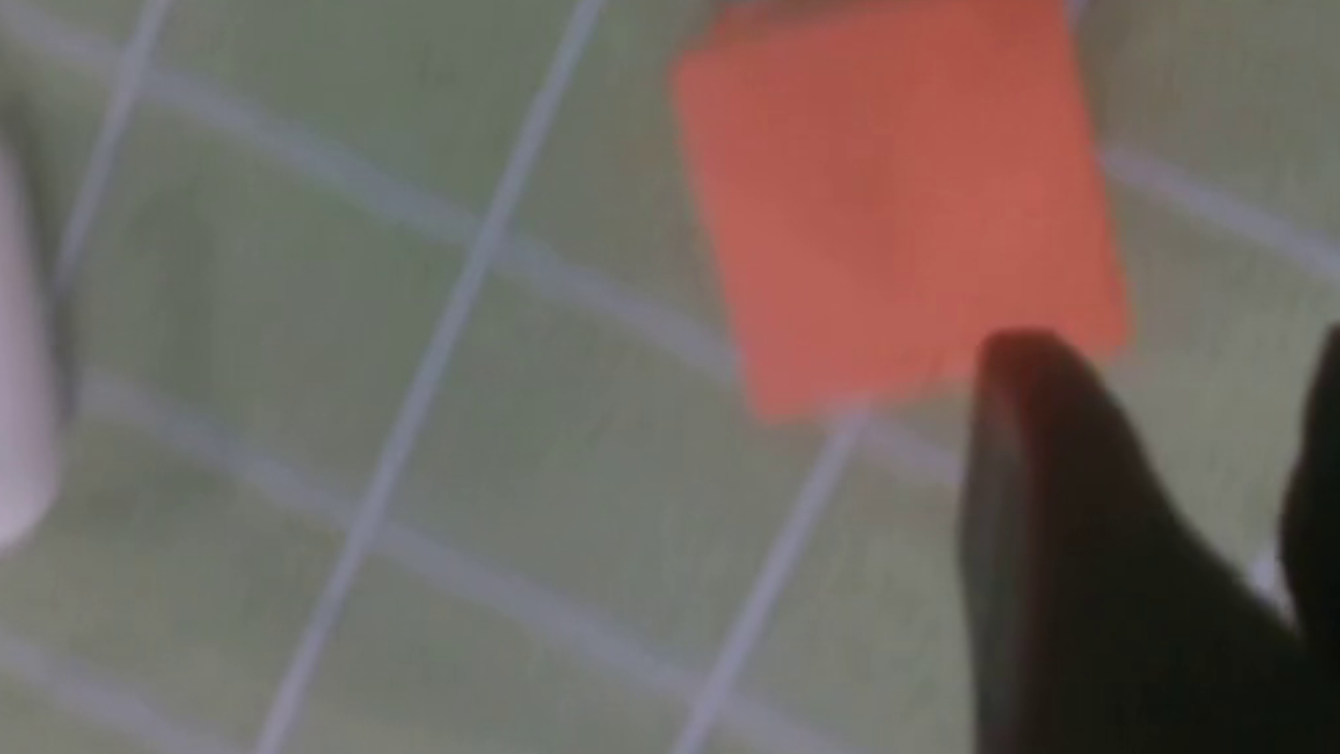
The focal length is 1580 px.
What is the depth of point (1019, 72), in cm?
13.8
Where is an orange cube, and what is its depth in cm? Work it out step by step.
Position in the image: (890, 146)
Edges: (705, 222), (1094, 138)
Apparent size = √((1094 - 705)² + (222 - 138)²) = 398 px
Actual size ≈ 3.5 cm
Depth = focal length · actual size / apparent size = 1580 · 3.5 / 398 = 13.9 cm
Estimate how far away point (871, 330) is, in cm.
14.5
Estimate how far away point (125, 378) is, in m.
0.202
